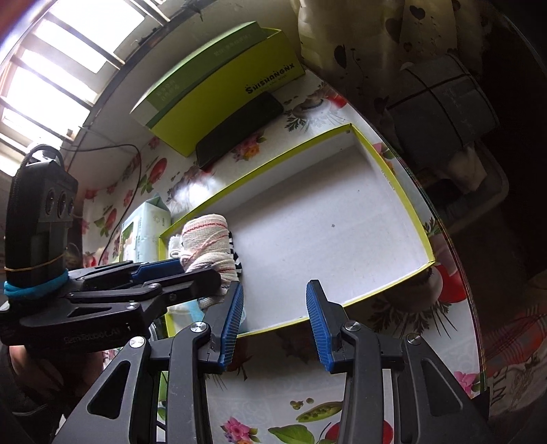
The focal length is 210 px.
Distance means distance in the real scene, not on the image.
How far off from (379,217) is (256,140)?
203 millimetres

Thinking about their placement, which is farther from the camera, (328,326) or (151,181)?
(151,181)

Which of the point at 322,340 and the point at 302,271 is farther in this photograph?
the point at 302,271

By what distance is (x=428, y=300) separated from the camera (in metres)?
0.137

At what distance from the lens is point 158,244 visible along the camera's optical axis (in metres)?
0.267

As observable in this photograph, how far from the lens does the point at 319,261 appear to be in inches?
7.47

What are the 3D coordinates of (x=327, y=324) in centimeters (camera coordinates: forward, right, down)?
(8.0, 2.3, 3.9)

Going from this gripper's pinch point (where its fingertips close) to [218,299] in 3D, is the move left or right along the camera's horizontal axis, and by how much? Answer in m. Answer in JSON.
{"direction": "left", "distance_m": 0.041}

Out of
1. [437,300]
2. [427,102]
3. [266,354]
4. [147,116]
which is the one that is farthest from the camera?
[427,102]

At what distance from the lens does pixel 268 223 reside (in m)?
0.227

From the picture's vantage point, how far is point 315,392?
0.155m

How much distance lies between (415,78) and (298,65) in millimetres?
307

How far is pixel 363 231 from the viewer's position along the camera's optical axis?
0.585 feet

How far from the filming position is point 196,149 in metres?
0.337

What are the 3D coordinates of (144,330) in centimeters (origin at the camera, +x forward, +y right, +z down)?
(8.1, -6.3, 4.8)

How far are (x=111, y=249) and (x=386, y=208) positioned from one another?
59.2 cm

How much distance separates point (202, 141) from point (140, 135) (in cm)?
28.0

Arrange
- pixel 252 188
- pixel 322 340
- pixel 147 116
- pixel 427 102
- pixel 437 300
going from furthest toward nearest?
pixel 427 102 > pixel 147 116 > pixel 252 188 > pixel 437 300 > pixel 322 340

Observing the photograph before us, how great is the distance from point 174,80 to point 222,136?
127mm

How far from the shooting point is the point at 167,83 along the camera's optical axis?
22.8 cm

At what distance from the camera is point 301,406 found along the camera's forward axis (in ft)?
0.508

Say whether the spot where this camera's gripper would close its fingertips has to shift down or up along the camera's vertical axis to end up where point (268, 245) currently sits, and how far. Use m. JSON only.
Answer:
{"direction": "up", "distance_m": 0.023}

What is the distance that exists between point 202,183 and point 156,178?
0.174m

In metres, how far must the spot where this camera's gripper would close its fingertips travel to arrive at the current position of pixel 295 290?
0.069

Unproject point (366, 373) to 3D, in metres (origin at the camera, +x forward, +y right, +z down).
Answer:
(0.052, 0.030, 0.046)

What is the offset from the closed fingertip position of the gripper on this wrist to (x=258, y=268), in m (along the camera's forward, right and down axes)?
(0.088, -0.017, 0.002)

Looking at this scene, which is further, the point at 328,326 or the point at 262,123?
the point at 262,123
